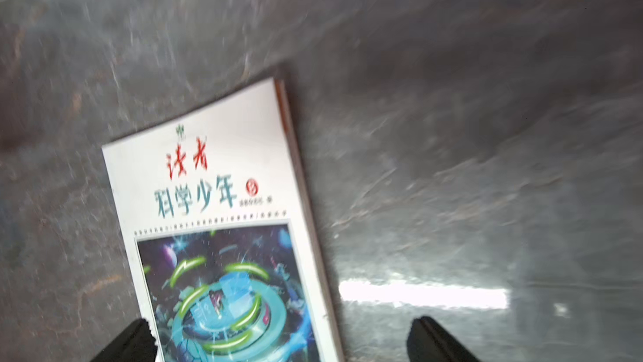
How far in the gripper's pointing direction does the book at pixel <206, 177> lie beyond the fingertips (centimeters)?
about 14.5 cm
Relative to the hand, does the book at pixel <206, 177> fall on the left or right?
left
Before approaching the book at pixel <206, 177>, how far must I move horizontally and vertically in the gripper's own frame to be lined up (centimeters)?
5.9 cm left, 2.3 cm down
